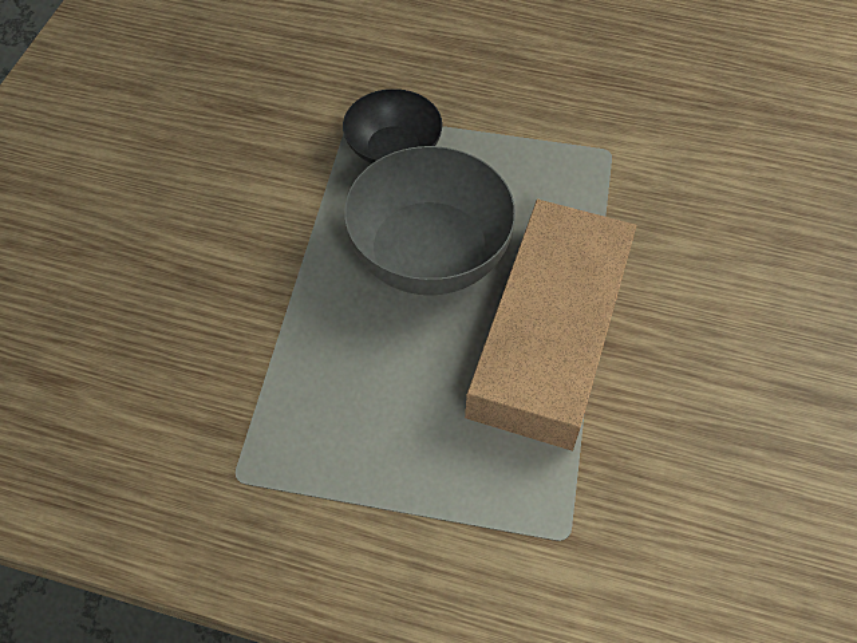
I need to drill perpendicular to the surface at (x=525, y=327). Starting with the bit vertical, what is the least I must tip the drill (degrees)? 0
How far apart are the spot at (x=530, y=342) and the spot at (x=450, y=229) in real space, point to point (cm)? 16.6
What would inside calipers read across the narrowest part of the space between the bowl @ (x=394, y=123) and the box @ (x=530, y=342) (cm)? 12.2
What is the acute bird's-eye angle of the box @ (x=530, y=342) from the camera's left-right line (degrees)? 71
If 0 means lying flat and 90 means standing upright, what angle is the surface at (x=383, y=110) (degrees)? 47
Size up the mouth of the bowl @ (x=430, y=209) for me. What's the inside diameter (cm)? 15.1
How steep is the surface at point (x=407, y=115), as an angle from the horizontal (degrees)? 43
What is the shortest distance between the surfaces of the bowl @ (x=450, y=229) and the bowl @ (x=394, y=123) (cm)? 1.5
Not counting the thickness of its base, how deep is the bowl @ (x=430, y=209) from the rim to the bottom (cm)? 5.4
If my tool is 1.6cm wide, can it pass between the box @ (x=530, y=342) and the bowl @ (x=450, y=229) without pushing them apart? no
